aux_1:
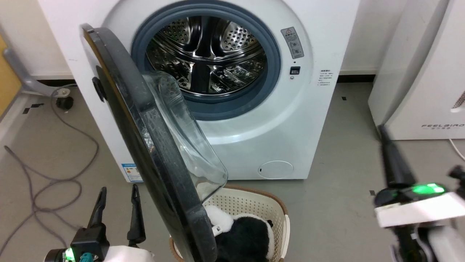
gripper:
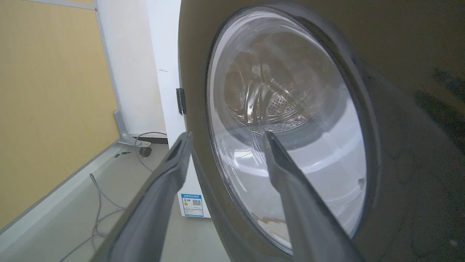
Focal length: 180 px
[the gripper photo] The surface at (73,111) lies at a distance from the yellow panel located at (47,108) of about 4.3in.
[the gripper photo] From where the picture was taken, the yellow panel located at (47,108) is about 26.4in away.
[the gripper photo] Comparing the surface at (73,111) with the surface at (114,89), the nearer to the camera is the surface at (73,111).
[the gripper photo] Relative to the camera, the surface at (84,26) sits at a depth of 31.0in.
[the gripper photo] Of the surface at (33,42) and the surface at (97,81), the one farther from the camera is the surface at (97,81).
